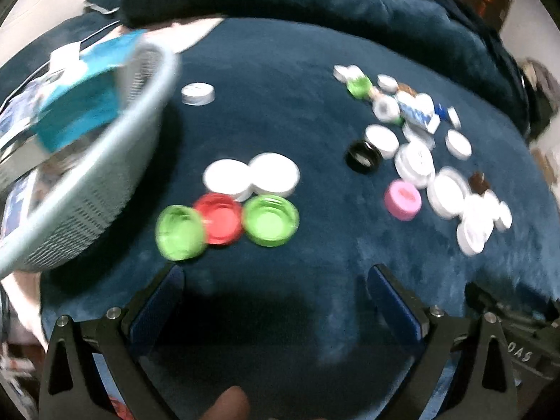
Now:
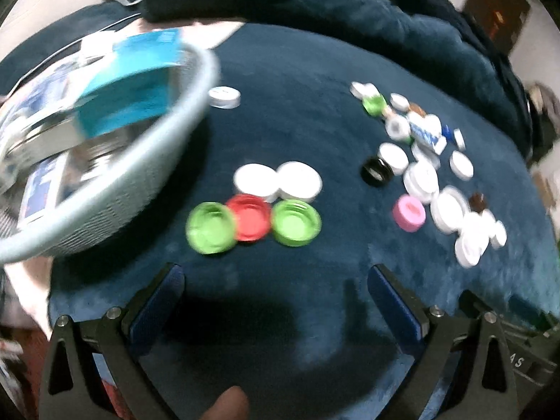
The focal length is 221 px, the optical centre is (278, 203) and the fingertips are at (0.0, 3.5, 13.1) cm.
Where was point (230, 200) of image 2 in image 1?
[199, 201]
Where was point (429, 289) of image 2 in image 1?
[429, 283]
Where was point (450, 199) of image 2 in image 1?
[448, 181]
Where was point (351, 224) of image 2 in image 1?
[336, 217]
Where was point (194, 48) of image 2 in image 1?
[159, 48]
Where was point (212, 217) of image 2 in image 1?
[181, 221]
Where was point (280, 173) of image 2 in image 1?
[253, 166]
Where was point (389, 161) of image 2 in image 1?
[376, 144]
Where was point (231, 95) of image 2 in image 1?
[204, 91]
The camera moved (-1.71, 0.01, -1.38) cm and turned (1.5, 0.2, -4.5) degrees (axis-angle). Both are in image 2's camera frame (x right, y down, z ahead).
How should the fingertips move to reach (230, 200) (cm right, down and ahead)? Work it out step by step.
Same point in image 1: (199, 201)
Lens distortion: too large to triangulate
Estimated depth: about 14.4 cm
Right of the camera = (x - centre x) * depth / focal length = (230 - 278) * 14.4 / 221 = -3.1 cm
Down from the camera = (y - centre y) * depth / focal length = (200 - 203) * 14.4 / 221 = -0.2 cm
Offset = (right, down, depth) - fingertips = (-3.1, -0.2, 14.4) - (0.0, 3.5, 13.1) = (-3.1, -3.7, 1.3) cm
Between the fingers? no
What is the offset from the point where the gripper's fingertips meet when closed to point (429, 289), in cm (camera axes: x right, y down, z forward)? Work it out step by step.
Same point in image 1: (429, 283)
Lens distortion: too large to triangulate
Estimated depth: about 13.6 cm
Right of the camera: about 12.1 cm
Down from the camera: about 6.9 cm
Offset = (right, down, depth) - fingertips = (12.1, 6.9, 13.6) - (0.0, 3.5, 13.1) = (12.1, 3.4, 0.5) cm
Between the fingers? no
